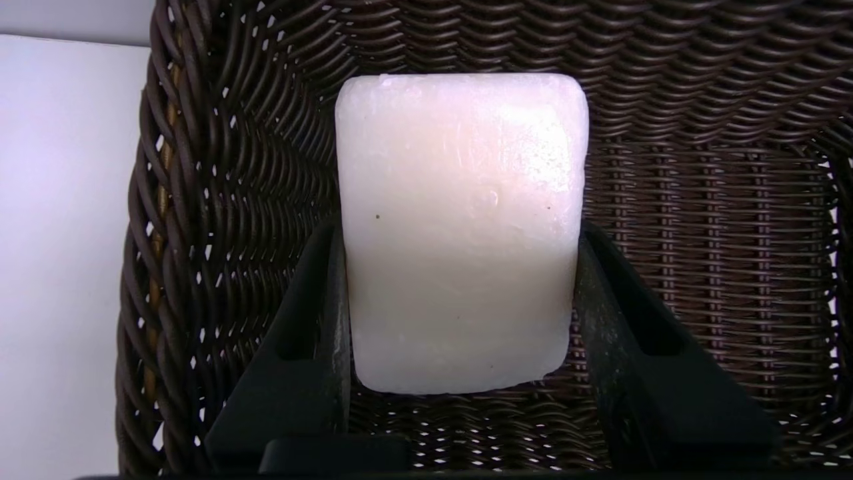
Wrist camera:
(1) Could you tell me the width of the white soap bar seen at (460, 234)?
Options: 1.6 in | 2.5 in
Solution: 2.5 in
